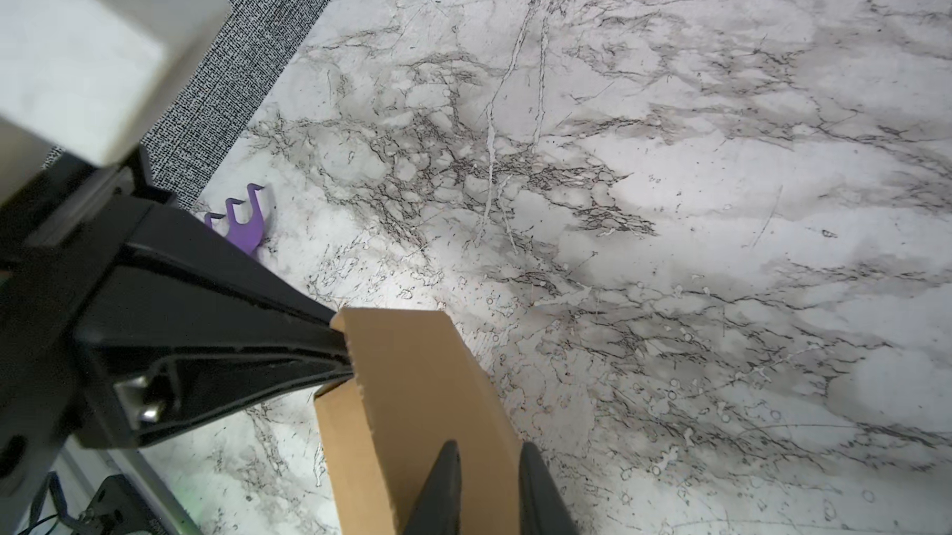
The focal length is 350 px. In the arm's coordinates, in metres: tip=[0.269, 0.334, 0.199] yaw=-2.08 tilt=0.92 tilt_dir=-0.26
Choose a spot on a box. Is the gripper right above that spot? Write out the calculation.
Box: pixel (418, 398)
Going straight down, the gripper lands at: (563, 438)
Gap right in the picture: about -0.028 m
Gap up in the picture: about 0.017 m
Picture right, in the arm's axes = (cos(yaw), sin(yaw)) = (cos(-2.08), sin(-2.08)) = (-0.487, -0.873)
Picture up, in the arm's axes = (-sin(yaw), cos(yaw)) = (0.873, -0.487)
Move = gap right * picture right + gap up * picture up = -0.028 * (-0.487, -0.873) + 0.017 * (0.873, -0.487) = (0.028, 0.016) m
Goal = tip + move = (0.269, 0.334) + (0.028, 0.016) = (0.297, 0.350) m
Length of the move = sqrt(0.028^2 + 0.016^2) = 0.032 m
Lined up (within 0.02 m)? 0.032 >= 0.02, so no
